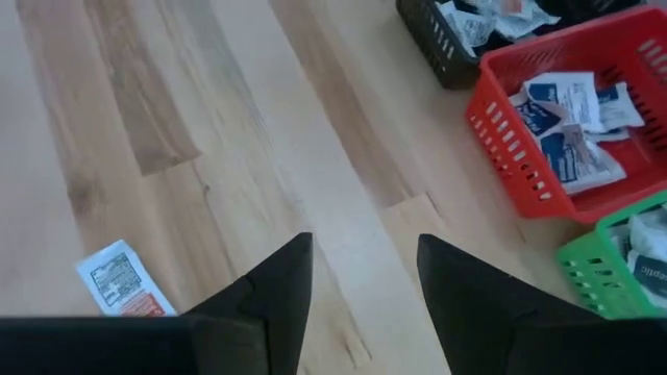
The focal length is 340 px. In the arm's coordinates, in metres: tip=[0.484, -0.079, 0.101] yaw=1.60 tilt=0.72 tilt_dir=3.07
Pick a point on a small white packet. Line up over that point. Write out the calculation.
Small white packet: pixel (619, 115)
Where the gripper would land: (335, 279)
Error right in the picture ≈ 0.214 m
Error up in the picture ≈ 0.122 m
Picture right, in the arm's axes = (cos(yaw), sin(yaw)) = (cos(1.60), sin(1.60)) = (-0.029, 1.000)
Picture up, in the arm's axes = (-sin(yaw), cos(yaw)) = (-1.000, -0.029)
Move = error right × picture right + error up × picture up = 0.214 × (-0.029, 1.000) + 0.122 × (-1.000, -0.029) = (-0.128, 0.210) m
Target = tip + move = (0.484, -0.079) + (-0.128, 0.210) = (0.356, 0.131) m
Length of the move = √((-0.128)² + 0.210²) = 0.246 m
Lined up before the move (within 0.02 m)? 0.246 ≥ 0.02, so no
